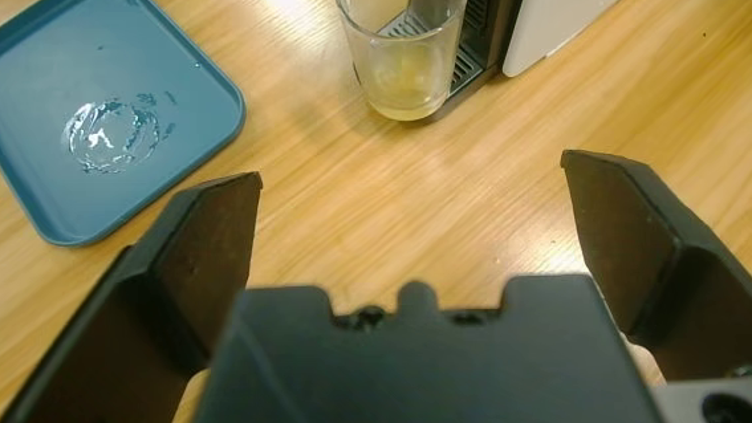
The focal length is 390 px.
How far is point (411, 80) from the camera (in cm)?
23.5
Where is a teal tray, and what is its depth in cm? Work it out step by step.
Position in the image: (57, 84)
Edge pixels: (0, 167), (189, 39)
Size in the image = √((189 − 0)² + (167 − 39)²) = 228 px
True size ≈ 17.1 cm
Distance = focal length × true size ÷ size in the image = 390 × 17.1 ÷ 228 = 29.3 cm
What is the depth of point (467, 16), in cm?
26.9
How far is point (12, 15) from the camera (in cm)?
34.9
